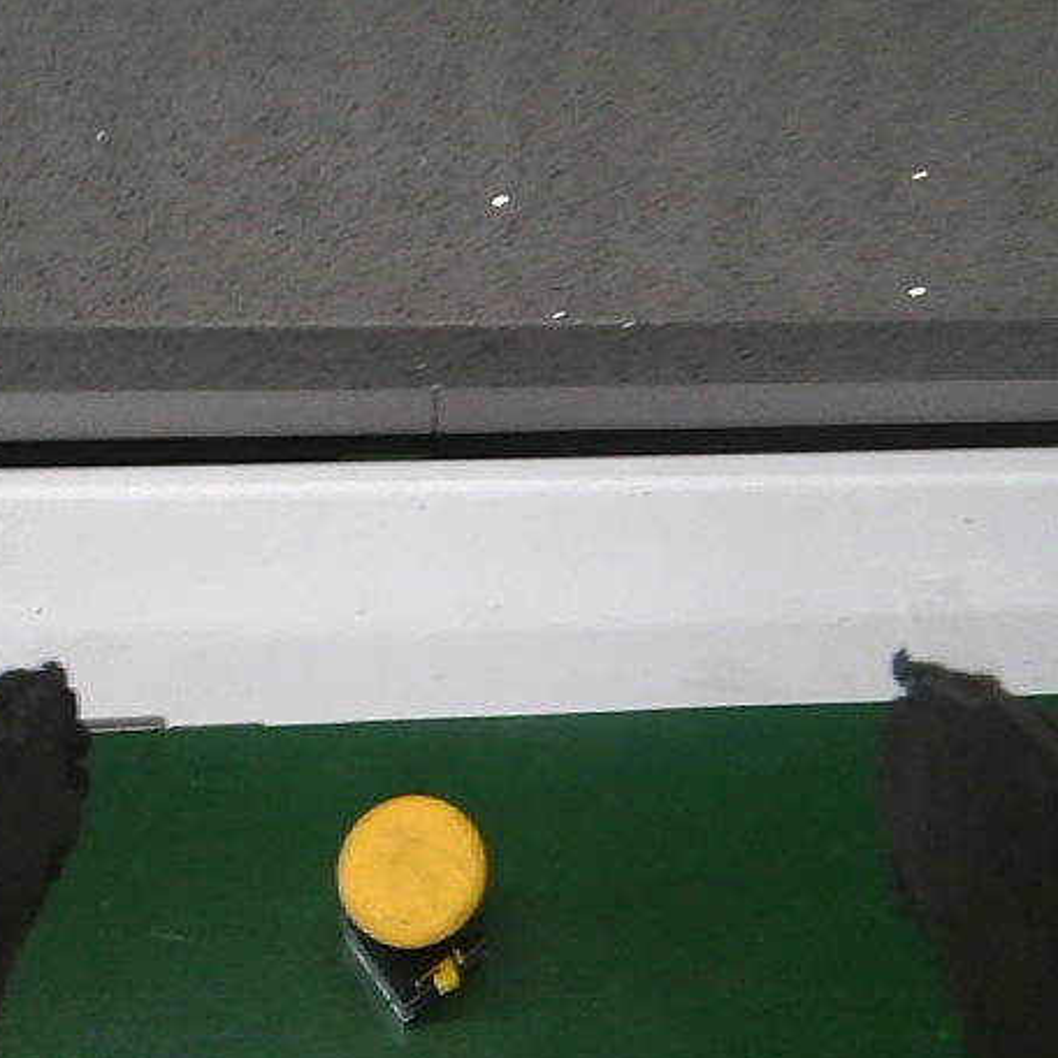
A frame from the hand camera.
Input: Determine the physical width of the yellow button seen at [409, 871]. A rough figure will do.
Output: The span of the yellow button seen at [409, 871] from edge to edge is 4 centimeters.
